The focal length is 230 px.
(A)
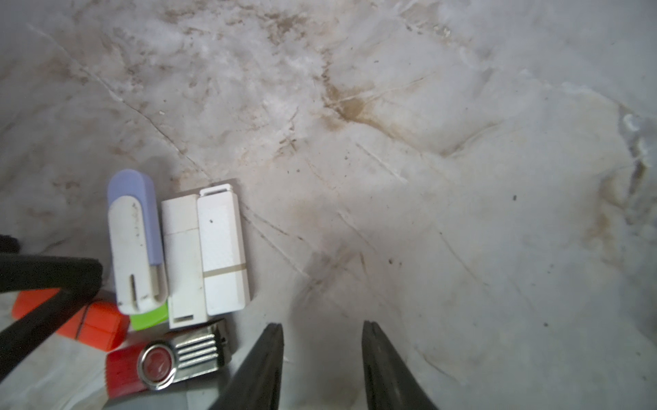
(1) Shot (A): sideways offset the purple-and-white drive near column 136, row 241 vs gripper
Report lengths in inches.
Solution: Left by 3.2 inches
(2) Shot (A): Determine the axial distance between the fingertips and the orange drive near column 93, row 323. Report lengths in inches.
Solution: 0.3 inches
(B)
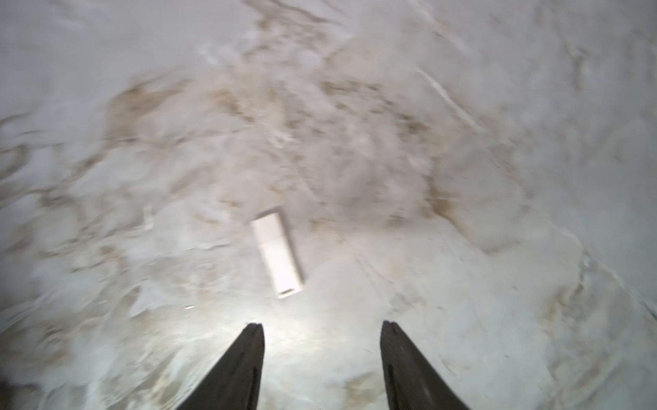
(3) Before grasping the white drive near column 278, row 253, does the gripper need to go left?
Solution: Yes
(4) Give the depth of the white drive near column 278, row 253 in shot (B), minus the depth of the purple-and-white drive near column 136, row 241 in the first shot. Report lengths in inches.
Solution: 2.8 inches
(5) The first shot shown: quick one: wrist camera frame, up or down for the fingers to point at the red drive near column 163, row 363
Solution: Down
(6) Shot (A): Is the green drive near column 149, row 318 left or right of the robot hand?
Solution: Left
